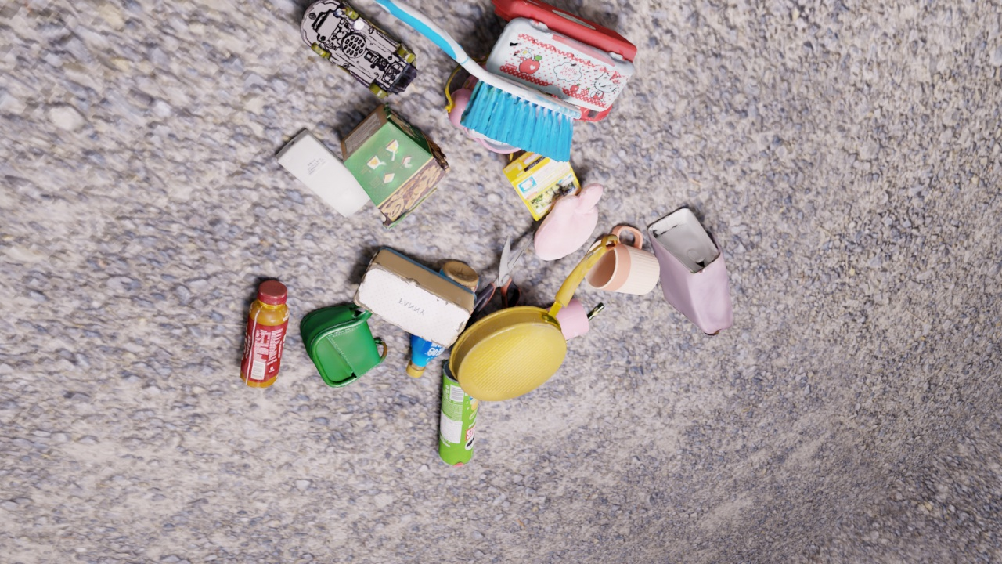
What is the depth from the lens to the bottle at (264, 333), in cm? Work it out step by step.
Edges: (274, 279), (256, 386)
Actual span parallel to the image plane ≈ 16.2 cm
Span in pixels = sqrt((274 - 256)^2 + (386 - 279)^2) = 109 px
Focal length ≈ 720 px
Depth = focal length * actual span / span in pixels = 720 * 16.2 / 109 = 107.0 cm
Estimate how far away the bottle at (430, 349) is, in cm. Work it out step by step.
Edges: (467, 263), (417, 378)
Actual span parallel to the image plane ≈ 20.4 cm
Span in pixels = sqrt((467 - 417)^2 + (378 - 263)^2) = 125 px
Depth = focal length * actual span / span in pixels = 720 * 20.4 / 125 = 117.5 cm
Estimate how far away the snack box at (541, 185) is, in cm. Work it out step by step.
Edges: (511, 160), (546, 214)
Actual span parallel to the image plane ≈ 9.5 cm
Span in pixels = sqrt((546 - 511)^2 + (214 - 160)^2) = 64 px
Depth = focal length * actual span / span in pixels = 720 * 9.5 / 64 = 106.9 cm
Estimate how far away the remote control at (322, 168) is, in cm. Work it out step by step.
Edges: (287, 142), (361, 208)
Actual span parallel to the image plane ≈ 13.3 cm
Span in pixels = sqrt((361 - 287)^2 + (208 - 142)^2) = 99 px
Depth = focal length * actual span / span in pixels = 720 * 13.3 / 99 = 96.7 cm
